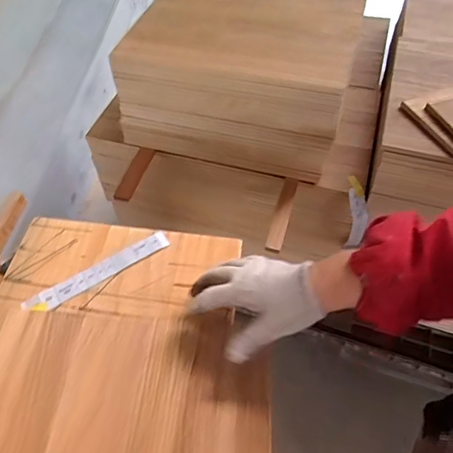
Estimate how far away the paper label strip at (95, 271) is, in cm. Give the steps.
Opposite edges: (28, 310), (168, 238)
Actual span ≈ 21.4 cm
Span in the image = √((168 - 28)² + (310 - 238)²) = 157 px
Focal length ≈ 450 px
Distance from the camera = focal length × actual span / span in the image = 450 × 21.4 / 157 = 61.3 cm
